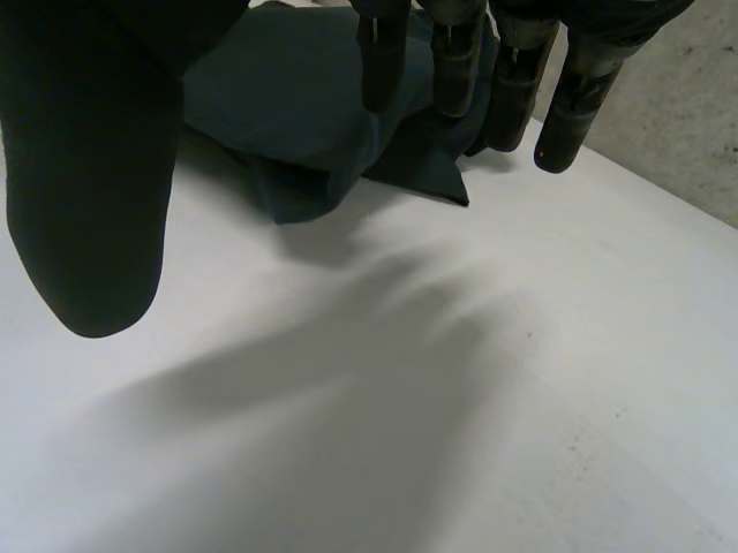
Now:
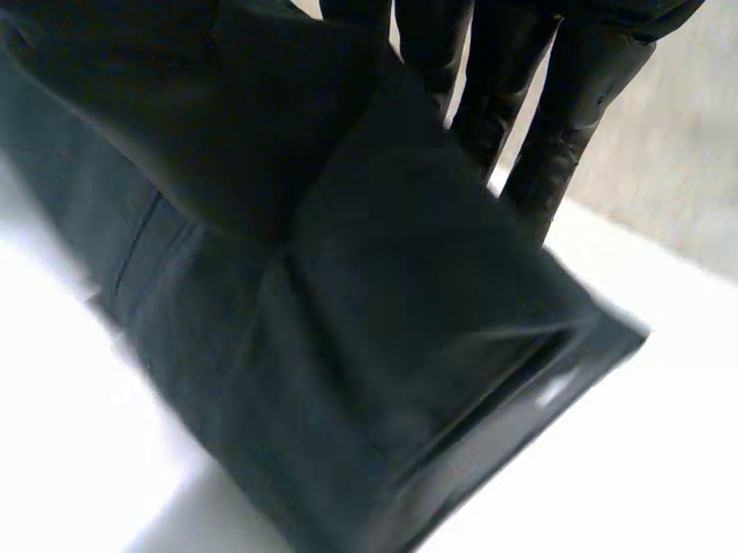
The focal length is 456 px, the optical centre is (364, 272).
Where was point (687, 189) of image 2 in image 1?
out of view
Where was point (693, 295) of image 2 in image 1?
out of view
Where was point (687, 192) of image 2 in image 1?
out of view
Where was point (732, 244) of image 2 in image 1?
out of view
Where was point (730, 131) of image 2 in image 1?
out of view
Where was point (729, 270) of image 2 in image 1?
out of view
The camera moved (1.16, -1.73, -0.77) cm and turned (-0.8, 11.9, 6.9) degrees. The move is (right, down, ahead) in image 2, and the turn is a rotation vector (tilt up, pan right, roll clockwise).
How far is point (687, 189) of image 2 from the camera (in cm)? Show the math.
In image 1: out of view, so can't triangulate
Depth by eye ≈ 59.0 cm
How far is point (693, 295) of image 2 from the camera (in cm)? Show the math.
In image 1: out of view, so can't triangulate
Depth by eye ≈ 55.6 cm
